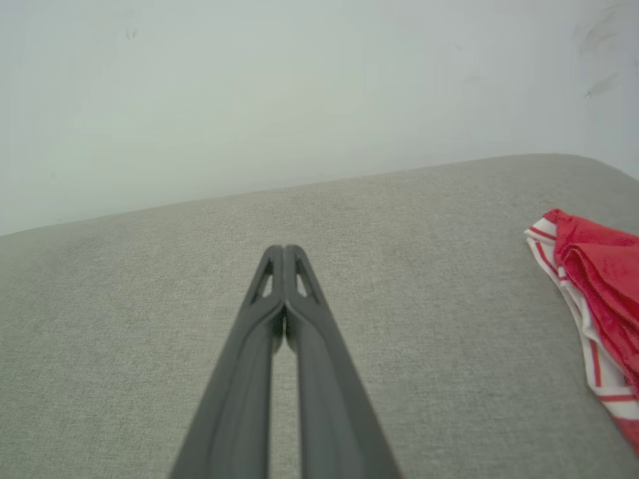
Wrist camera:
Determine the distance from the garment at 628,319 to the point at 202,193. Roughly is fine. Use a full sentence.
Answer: The garment at 628,319 and the point at 202,193 are 648 millimetres apart.
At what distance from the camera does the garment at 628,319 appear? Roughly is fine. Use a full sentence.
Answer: The camera's distance to the garment at 628,319 comes out to 205 millimetres.
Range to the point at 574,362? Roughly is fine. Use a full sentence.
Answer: Seen from the camera, the point at 574,362 lies at a depth of 223 millimetres.
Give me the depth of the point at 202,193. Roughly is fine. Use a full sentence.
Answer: Looking through the camera, the point at 202,193 is about 669 millimetres away.
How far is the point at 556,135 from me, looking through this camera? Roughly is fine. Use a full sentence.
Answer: In camera coordinates, the point at 556,135 has a depth of 602 millimetres.
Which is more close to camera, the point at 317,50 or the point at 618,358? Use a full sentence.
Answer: Between the point at 317,50 and the point at 618,358, the one more in the foreground is the point at 618,358.
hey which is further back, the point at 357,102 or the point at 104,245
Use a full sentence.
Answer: In this photo, of the point at 357,102 and the point at 104,245, the more distant one is the point at 357,102.
